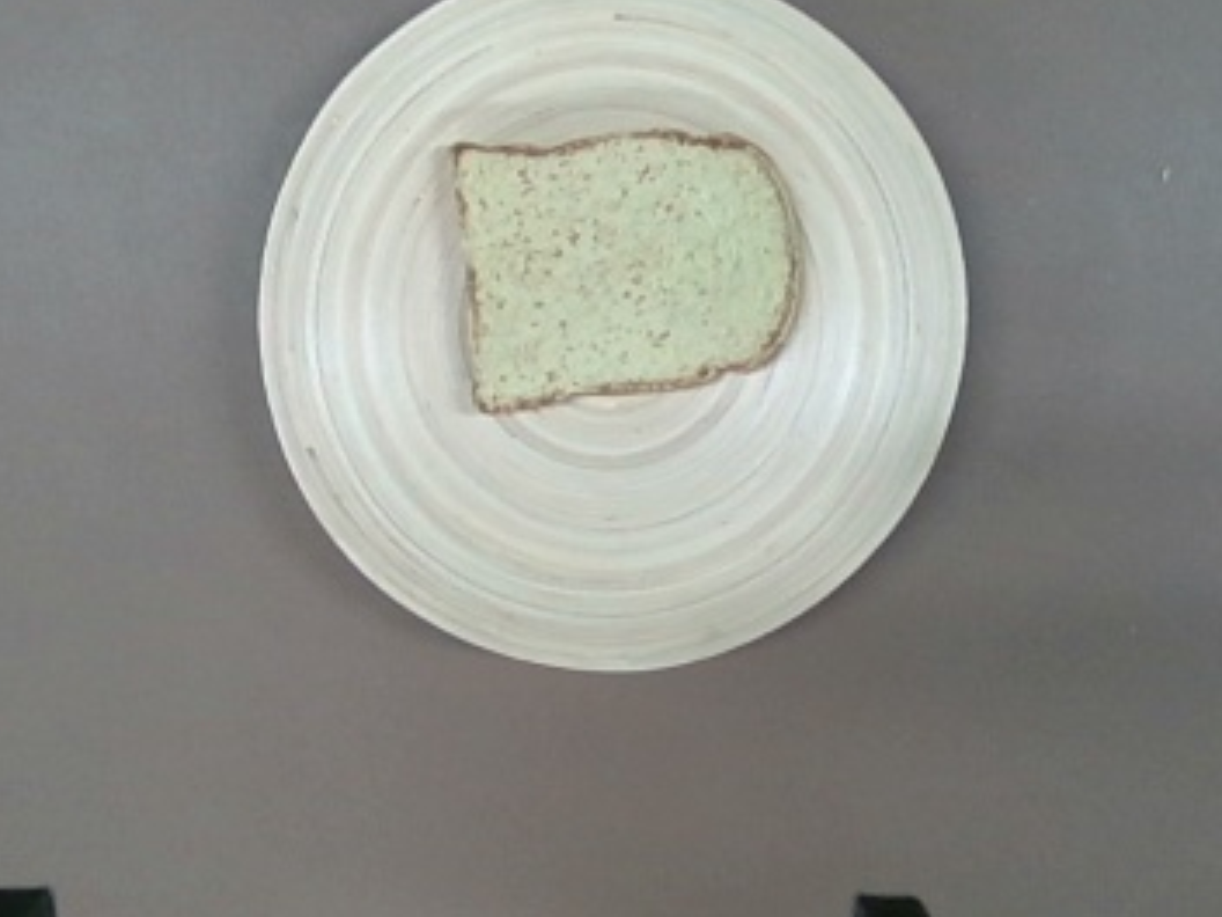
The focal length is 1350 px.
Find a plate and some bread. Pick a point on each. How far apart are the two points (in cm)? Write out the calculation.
Plate: at (591, 536), depth: about 61.4 cm
Bread: at (633, 258), depth: about 58.5 cm
Offset across the image: about 12.3 cm
Depth offset = 61.4 - 58.5 = 2.9 cm
Distance = sqrt(offset across the image^2 + depth offset^2) = sqrt(12.3^2 + 2.9^2) = 12.6 cm
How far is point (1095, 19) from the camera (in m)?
0.592
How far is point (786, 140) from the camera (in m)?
0.579
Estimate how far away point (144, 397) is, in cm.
62.8
